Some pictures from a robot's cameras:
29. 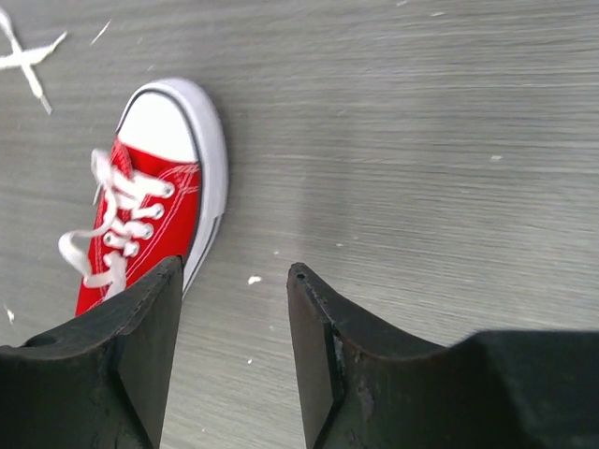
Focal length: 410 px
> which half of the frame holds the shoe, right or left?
left
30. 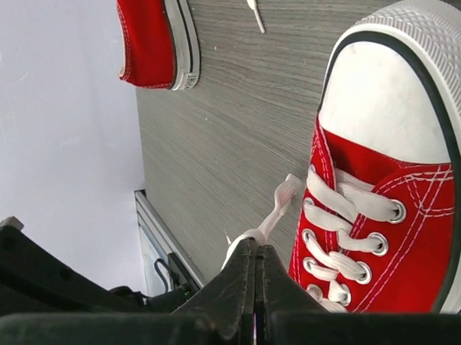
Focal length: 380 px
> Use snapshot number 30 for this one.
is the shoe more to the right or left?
left
